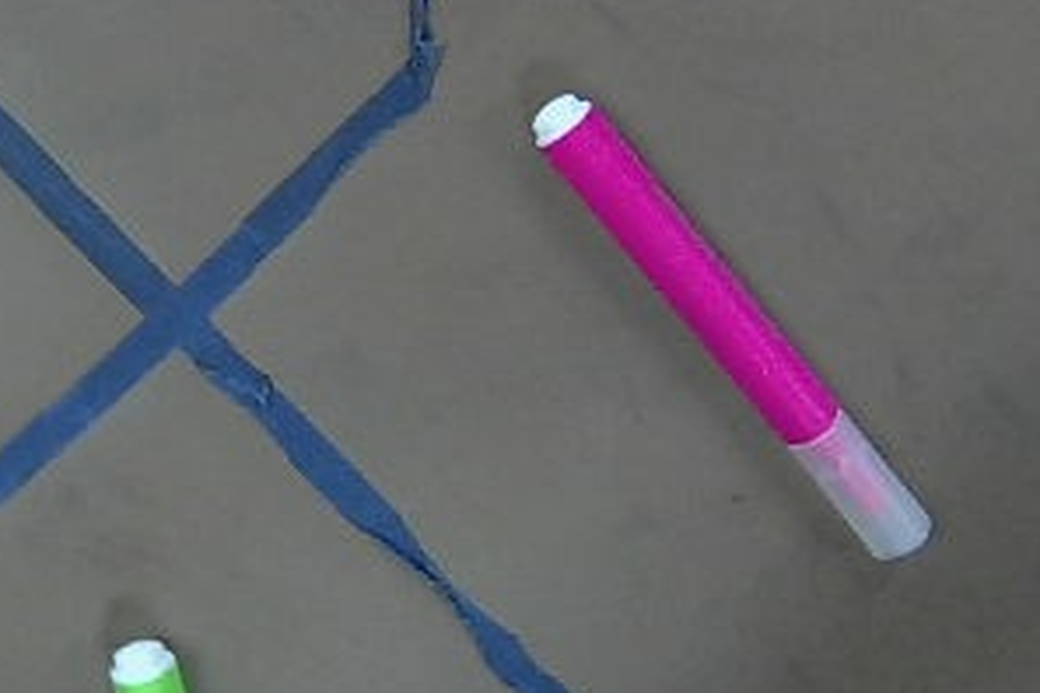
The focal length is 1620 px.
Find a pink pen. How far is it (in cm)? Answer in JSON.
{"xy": [590, 152], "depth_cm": 36.6}
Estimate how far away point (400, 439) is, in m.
0.38
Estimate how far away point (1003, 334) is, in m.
0.38
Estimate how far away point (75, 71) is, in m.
0.37
